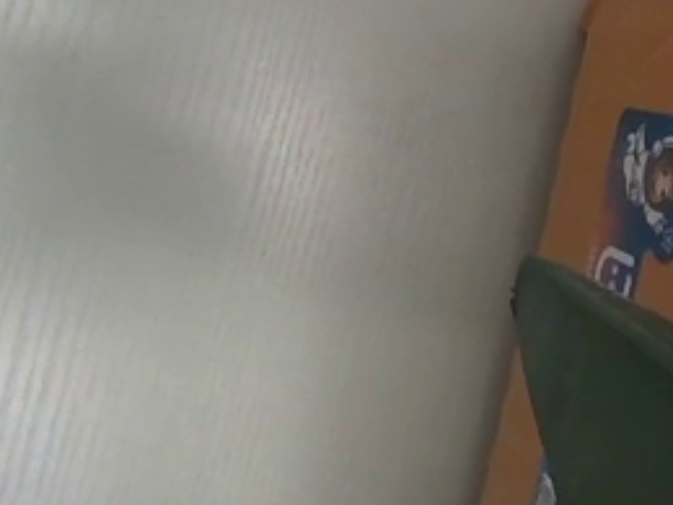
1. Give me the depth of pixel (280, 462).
13.2 inches
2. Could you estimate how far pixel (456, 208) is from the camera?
13.0 inches
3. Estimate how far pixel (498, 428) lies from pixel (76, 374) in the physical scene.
5.2 inches
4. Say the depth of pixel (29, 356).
12.2 inches
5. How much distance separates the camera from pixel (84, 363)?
12.4 inches
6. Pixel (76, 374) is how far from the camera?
12.4 inches
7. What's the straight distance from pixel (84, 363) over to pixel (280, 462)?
2.9 inches
